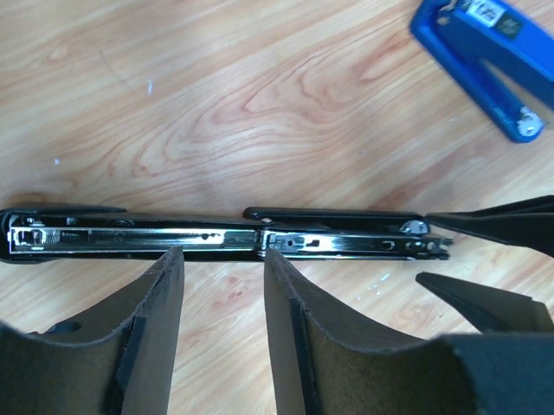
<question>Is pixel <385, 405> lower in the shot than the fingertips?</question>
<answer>Yes.</answer>
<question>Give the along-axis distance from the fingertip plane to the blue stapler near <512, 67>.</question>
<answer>14 cm from the fingertips.</answer>
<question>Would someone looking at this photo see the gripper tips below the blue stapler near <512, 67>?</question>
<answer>Yes.</answer>
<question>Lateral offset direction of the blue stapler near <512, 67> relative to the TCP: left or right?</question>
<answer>Looks like right.</answer>
